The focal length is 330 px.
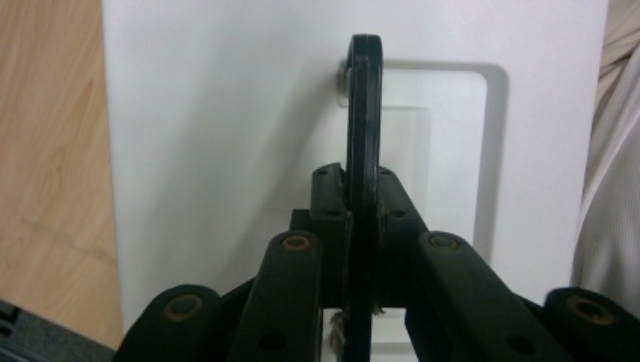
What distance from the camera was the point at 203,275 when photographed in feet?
0.589

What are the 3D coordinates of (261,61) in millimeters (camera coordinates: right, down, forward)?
(-29, -60, 162)

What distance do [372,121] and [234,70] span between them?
0.104 meters

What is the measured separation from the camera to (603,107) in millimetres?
342

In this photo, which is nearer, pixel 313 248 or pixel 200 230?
pixel 313 248

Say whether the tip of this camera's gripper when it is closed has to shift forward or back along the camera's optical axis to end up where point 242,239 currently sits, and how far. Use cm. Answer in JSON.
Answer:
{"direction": "forward", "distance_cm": 6.4}

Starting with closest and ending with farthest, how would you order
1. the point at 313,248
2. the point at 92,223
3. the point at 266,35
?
the point at 313,248, the point at 266,35, the point at 92,223

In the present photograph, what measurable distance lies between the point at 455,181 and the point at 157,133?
159 mm

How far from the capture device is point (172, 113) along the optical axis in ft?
0.541

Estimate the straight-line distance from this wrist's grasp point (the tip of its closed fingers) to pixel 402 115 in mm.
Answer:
80

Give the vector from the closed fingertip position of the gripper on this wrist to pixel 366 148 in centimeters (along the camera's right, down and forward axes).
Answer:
(0.2, -1.6, -2.9)

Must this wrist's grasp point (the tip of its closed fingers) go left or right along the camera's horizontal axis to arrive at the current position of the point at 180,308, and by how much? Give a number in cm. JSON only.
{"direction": "left", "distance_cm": 3.5}

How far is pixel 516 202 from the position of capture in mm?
178

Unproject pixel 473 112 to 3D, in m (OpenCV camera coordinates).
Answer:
(0.081, -0.037, 0.174)

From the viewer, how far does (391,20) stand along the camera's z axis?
0.524ft

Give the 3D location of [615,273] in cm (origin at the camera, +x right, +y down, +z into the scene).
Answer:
(28.8, 9.0, 31.8)

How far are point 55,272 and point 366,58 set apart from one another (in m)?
0.388

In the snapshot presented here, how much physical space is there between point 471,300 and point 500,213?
142mm

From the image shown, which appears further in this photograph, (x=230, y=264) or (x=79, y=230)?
(x=79, y=230)

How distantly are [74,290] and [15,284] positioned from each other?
0.192ft

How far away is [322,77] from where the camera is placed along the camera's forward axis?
165 mm

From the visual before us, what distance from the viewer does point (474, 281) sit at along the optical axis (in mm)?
62

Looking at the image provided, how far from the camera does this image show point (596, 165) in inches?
13.10

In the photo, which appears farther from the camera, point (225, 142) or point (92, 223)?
point (92, 223)

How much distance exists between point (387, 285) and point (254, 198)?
0.108 metres

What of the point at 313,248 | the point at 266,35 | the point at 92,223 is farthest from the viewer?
the point at 92,223

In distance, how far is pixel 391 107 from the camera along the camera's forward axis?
0.561 ft
